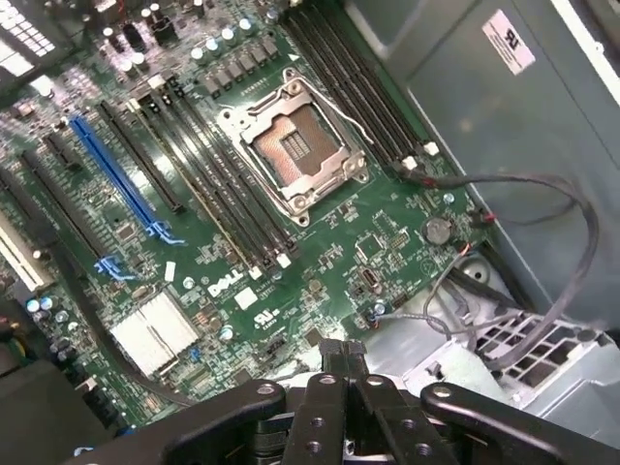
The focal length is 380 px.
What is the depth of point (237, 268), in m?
0.276
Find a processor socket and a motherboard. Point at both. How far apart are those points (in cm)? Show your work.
Processor socket: at (292, 138), depth ≈ 28.0 cm
Motherboard: at (205, 154), depth ≈ 27.2 cm
Offset across the image ≈ 6.3 cm
Depth offset = 28.0 - 27.2 = 0.8 cm
Straight-line distance = √(offset across the image² + depth offset²) = √(6.3² + 0.8²) = 6.4 cm
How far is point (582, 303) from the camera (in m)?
0.266
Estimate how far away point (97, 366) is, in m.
0.263
